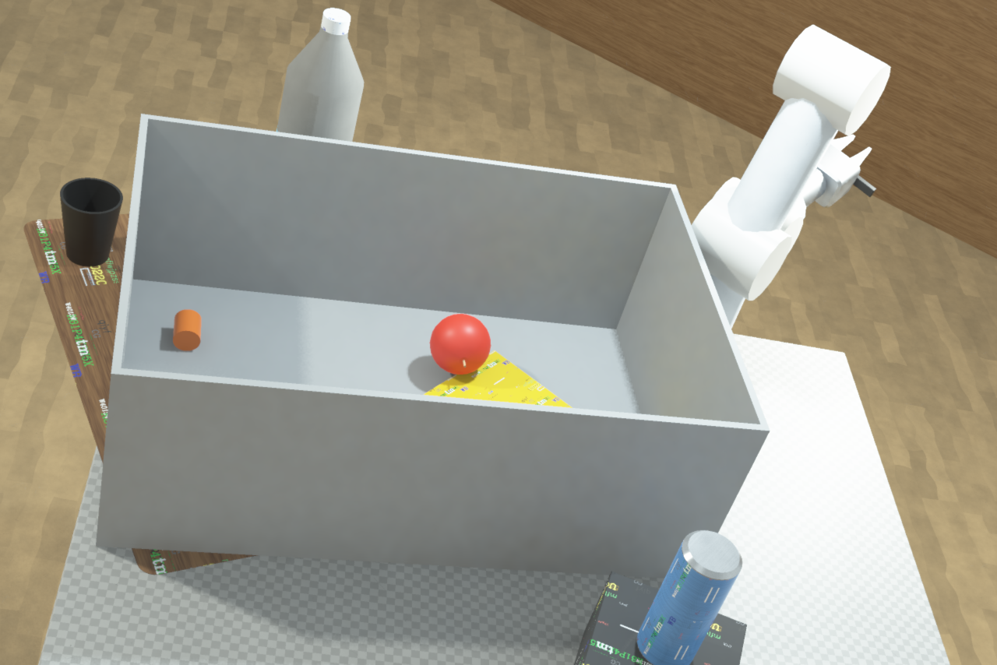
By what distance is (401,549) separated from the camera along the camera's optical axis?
53.31 inches

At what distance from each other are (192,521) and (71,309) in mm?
363

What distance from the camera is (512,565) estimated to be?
139.2 centimetres

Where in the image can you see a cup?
(89, 219)

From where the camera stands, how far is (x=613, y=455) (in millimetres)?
1304

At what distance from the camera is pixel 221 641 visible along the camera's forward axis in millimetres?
1250

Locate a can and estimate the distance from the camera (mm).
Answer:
[689,599], 1163 mm

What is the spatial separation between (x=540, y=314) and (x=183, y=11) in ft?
8.477

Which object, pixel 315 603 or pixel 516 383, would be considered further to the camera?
pixel 516 383

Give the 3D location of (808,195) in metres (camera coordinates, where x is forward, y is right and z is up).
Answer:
(1.699, 0.378, 0.167)

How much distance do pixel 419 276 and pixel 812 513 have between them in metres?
0.526

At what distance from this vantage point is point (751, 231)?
5.075 feet

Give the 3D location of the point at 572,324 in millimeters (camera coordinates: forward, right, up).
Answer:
(1719, 91, 10)

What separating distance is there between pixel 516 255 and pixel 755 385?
1.136 ft

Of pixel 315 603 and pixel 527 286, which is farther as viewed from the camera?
pixel 527 286

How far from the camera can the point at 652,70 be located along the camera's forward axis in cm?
427.2

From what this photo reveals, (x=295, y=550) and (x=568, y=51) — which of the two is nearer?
(x=295, y=550)

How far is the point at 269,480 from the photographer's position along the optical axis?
126.7cm

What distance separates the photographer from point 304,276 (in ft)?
5.299
